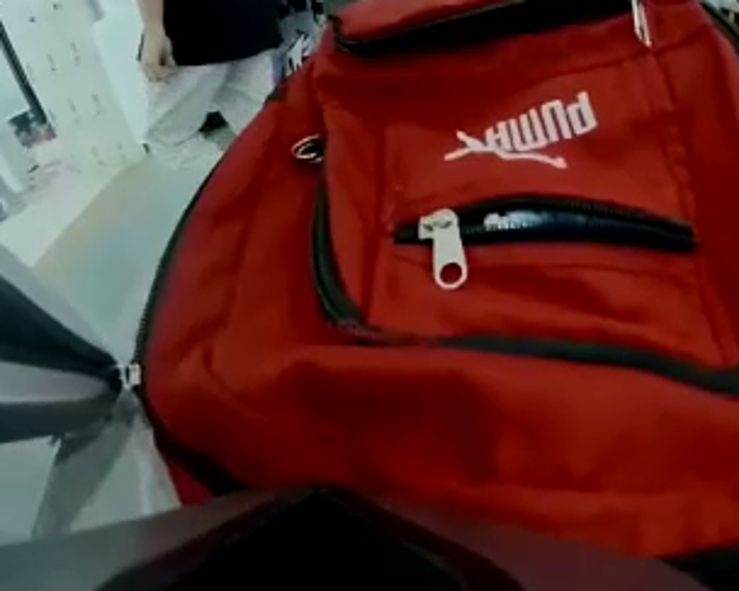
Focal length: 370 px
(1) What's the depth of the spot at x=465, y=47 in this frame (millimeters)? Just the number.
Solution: 194
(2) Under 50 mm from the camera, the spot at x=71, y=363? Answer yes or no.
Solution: No.
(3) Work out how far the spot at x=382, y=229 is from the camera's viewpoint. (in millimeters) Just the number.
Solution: 172
